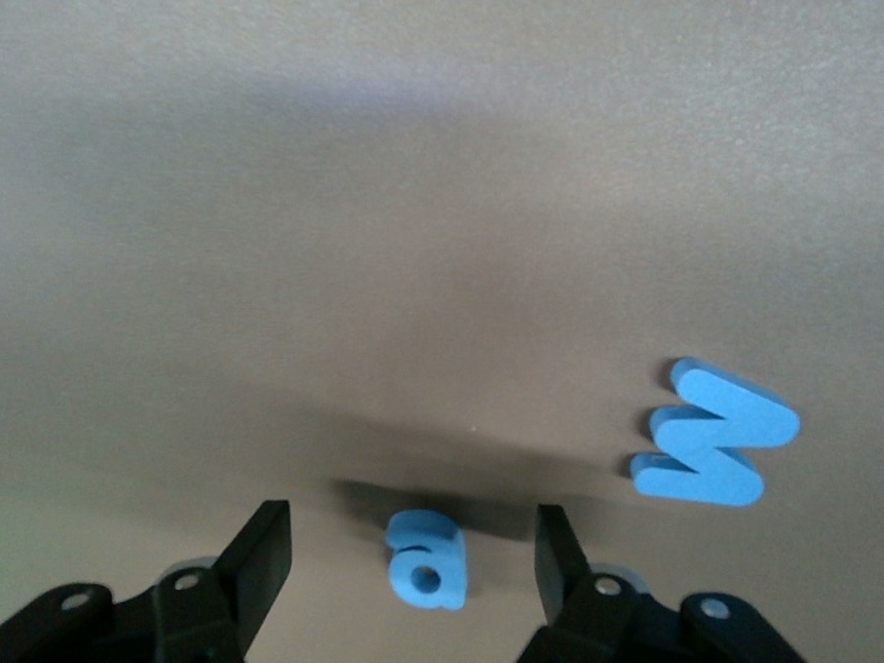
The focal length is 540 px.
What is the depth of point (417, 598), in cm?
16.9
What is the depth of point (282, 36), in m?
0.121
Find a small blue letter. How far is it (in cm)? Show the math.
Position in the image: (428, 565)
Edge pixels: (391, 560), (466, 560)
Span in pixels = 466 - 391 = 75 px
Actual span ≈ 2.3 cm
Distance from the camera = focal length * actual span / span in pixels = 540 * 2.3 / 75 = 16.6 cm
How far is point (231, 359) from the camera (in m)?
0.156
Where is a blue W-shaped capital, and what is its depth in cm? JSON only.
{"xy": [732, 413], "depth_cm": 13.0}
